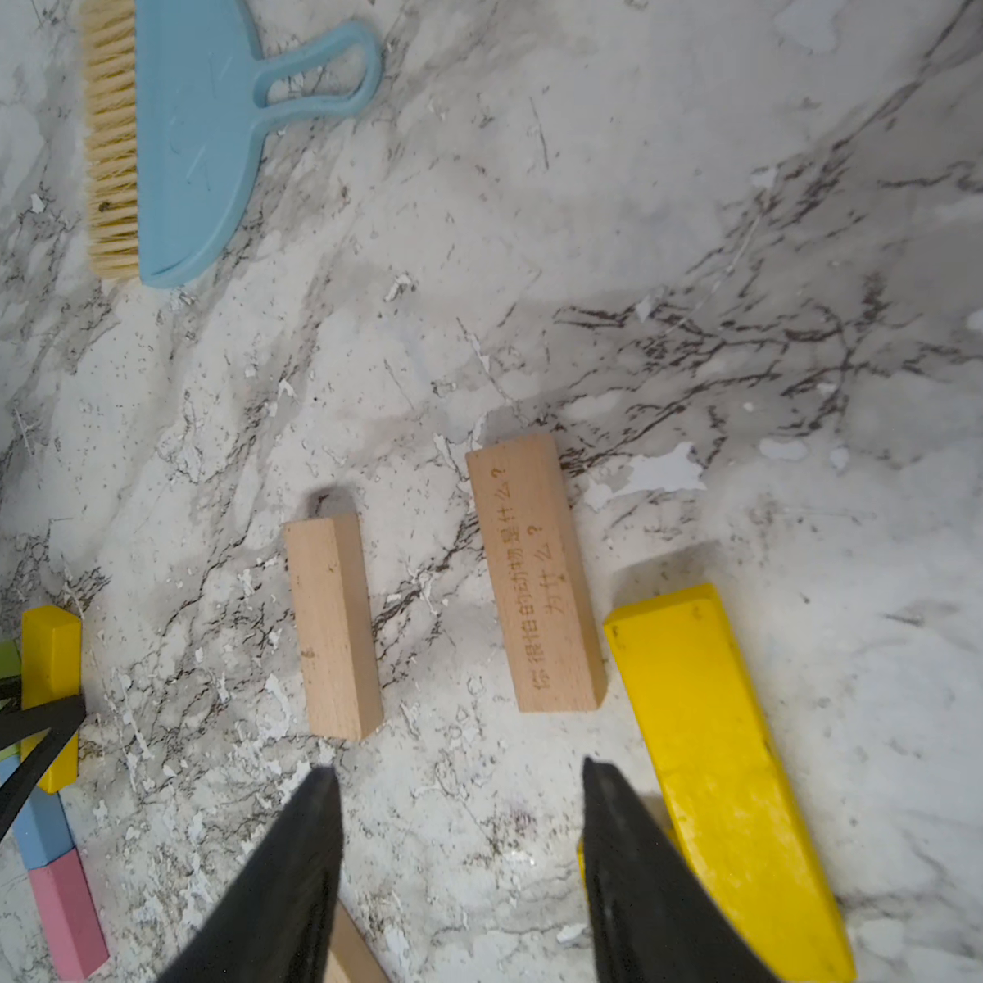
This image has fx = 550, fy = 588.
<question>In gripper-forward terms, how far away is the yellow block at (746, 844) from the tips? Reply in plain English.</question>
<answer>For the fingertips to be even with the yellow block at (746, 844), the arm must advance 1.0 in.</answer>
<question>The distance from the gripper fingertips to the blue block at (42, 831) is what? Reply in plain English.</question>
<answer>From the end effector fingertips to the blue block at (42, 831) it is 13.3 in.</answer>
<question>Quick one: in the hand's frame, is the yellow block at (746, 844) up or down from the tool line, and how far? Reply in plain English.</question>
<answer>The up/down offset of the yellow block at (746, 844) from the tool axis, in the gripper frame, is 2.0 in down.</answer>
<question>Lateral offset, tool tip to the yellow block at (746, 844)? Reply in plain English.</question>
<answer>The arm's lateral step to align the jaws with the yellow block at (746, 844) is 3.0 in to the right.</answer>
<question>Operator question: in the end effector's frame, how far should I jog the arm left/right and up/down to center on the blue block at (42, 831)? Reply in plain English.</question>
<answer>To line the gripper up with the blue block at (42, 831) in its own frame, it should move 9.0 in to the left and 8.3 in down.</answer>
